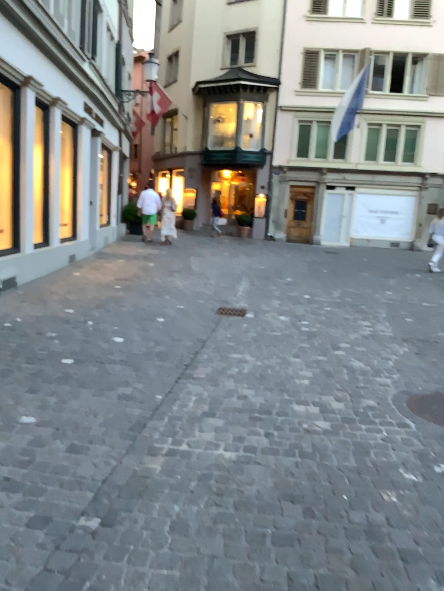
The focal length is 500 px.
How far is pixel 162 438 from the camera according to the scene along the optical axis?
275 centimetres

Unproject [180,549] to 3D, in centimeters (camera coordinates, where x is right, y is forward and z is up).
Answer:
(-15, 185, -97)

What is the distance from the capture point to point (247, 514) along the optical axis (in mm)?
2074

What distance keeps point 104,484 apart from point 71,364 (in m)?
1.71

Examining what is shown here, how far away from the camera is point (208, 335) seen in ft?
15.9

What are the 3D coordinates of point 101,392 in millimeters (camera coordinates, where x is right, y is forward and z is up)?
(-799, 3328, -694)

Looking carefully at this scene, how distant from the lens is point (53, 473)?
2.32 m

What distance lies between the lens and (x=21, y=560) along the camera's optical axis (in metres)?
1.75

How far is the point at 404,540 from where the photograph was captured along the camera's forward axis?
196 cm

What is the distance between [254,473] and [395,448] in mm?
870

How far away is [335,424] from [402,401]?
695 mm

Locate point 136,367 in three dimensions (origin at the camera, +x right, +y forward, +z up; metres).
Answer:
(-0.67, 3.92, -0.62)

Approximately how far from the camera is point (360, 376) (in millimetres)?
3891

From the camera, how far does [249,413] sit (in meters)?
3.13

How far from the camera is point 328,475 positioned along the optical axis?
2.42 meters

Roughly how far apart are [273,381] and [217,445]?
3.67ft

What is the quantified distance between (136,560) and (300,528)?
66 cm
